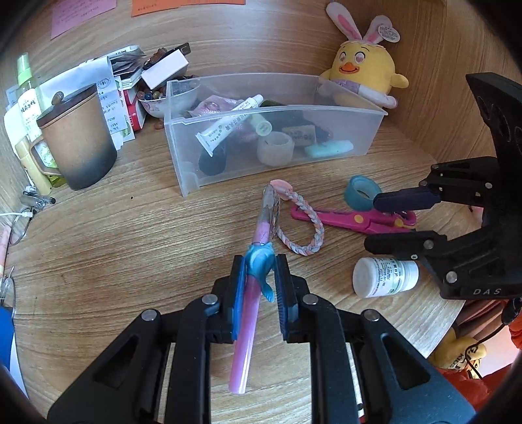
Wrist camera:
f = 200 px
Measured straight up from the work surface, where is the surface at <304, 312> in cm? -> 5.2 cm.
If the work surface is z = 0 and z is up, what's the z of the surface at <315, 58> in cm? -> 9.9 cm.
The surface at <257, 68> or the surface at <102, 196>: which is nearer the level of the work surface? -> The surface at <102, 196>.
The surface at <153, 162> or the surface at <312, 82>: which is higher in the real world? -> The surface at <312, 82>.
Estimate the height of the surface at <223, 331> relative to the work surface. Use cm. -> 5.5 cm.
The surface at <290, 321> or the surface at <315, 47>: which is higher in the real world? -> The surface at <315, 47>.
